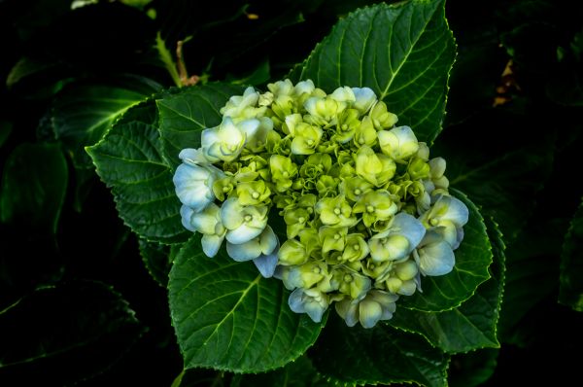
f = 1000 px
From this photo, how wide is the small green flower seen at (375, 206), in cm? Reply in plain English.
Roughly 1.9 cm.
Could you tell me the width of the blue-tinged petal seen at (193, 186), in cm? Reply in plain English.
Around 1.9 cm across.
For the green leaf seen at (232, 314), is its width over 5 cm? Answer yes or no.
yes
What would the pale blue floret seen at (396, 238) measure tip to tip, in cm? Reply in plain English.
About 2.6 cm, I think.
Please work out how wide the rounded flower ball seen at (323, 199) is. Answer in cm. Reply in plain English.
Close to 13.5 cm.
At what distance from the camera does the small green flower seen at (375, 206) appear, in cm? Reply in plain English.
About 44.8 cm from the camera.
